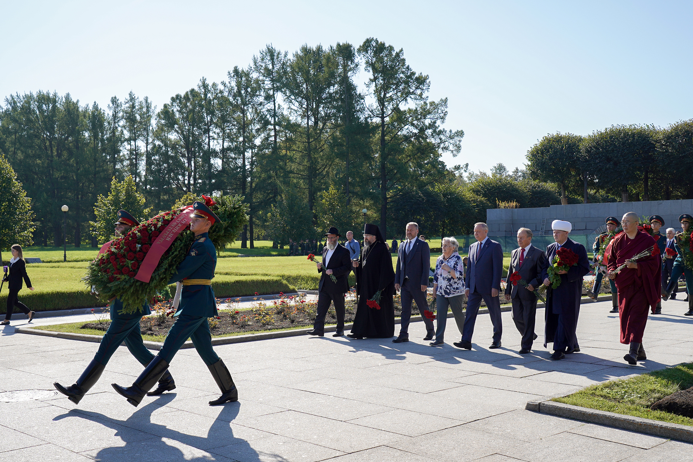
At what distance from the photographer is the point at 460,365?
8176 mm

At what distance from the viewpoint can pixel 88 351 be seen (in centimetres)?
963

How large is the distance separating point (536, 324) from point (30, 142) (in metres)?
70.3

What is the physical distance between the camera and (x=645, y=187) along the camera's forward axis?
5595 centimetres

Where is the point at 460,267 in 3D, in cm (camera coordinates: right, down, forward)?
(175, 57, 991)

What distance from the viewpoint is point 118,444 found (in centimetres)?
493

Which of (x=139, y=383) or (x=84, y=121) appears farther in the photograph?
(x=84, y=121)

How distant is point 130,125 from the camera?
73.0 metres

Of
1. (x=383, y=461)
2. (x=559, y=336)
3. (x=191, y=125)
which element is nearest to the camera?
(x=383, y=461)

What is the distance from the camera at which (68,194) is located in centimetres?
7219

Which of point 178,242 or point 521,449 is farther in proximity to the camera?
point 178,242

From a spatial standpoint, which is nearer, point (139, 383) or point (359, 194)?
point (139, 383)

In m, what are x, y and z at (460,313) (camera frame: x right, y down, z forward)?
(1.82, 1.31, 10.25)

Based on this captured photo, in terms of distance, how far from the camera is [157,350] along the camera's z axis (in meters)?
9.84

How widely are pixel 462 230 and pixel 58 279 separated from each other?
1850 inches

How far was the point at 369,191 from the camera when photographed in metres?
55.9

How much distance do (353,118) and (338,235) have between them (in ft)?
152

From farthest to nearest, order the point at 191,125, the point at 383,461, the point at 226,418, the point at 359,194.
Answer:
the point at 191,125
the point at 359,194
the point at 226,418
the point at 383,461

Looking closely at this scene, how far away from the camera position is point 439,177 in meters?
59.5

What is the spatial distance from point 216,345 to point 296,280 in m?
11.6

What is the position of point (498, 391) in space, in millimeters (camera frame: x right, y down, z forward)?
(1564, 1654, 6602)

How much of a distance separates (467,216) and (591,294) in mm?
50904

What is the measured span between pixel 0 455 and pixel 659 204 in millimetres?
48074
